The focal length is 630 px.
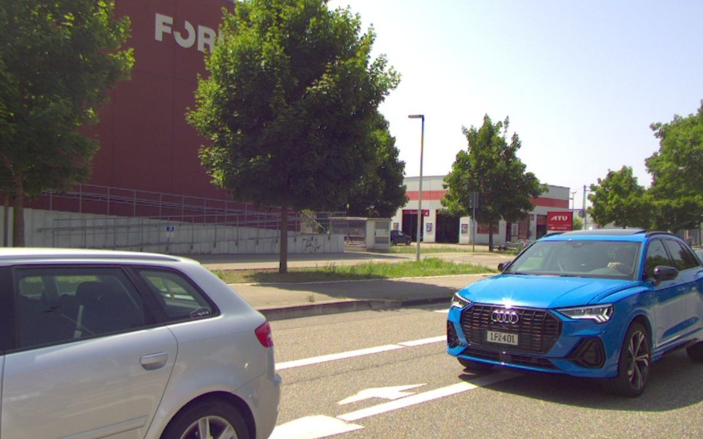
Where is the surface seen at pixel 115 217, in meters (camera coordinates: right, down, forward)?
(-8.85, -0.09, 22.72)

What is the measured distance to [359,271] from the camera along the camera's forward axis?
63.3ft

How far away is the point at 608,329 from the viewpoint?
240 inches

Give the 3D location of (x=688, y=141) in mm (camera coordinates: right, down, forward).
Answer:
(19023, -4245, 38950)

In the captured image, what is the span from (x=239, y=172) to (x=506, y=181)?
27.2 meters

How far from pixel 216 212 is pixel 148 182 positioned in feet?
13.2

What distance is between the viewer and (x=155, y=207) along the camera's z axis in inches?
1090

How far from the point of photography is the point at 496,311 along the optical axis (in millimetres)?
6572

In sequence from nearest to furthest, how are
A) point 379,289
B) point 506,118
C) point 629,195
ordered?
1. point 379,289
2. point 506,118
3. point 629,195

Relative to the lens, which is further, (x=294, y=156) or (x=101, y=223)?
(x=101, y=223)

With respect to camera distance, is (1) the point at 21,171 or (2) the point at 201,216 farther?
(2) the point at 201,216

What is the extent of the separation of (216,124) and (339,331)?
1024cm

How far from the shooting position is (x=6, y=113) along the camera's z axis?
1117 centimetres

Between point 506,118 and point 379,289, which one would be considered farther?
point 506,118

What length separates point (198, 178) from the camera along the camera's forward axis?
29400mm

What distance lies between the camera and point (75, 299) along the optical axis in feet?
11.7

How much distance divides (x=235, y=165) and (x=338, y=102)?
10.2 ft

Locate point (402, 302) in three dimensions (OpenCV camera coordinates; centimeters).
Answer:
(109, 178, 1426)

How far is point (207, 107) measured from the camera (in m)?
17.2

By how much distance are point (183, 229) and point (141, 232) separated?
2.12 meters

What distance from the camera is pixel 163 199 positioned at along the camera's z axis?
28009 mm

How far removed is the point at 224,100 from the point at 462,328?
11.3 meters

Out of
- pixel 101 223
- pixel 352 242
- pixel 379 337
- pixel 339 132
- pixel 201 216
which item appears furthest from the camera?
pixel 352 242
